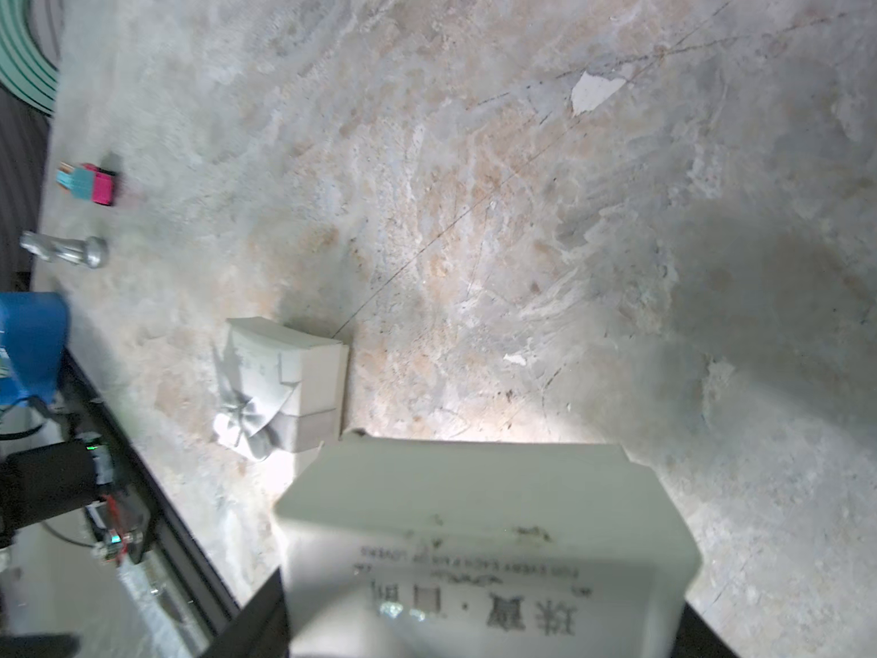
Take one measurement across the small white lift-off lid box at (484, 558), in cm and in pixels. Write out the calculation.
Real size ~ 7.0 cm
Edge pixels: (281, 558), (701, 558)
Apparent size = 701 - 281 = 420 px
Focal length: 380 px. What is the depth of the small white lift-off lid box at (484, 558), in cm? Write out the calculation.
Distance = focal length * real size / apparent size = 380 * 7.0 / 420 = 6.3 cm
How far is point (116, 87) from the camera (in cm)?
35.7
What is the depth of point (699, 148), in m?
0.15
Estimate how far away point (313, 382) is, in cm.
20.8
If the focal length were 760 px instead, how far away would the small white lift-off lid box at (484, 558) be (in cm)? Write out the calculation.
Distance = focal length * real size / apparent size = 760 * 7.0 / 420 = 12.7 cm
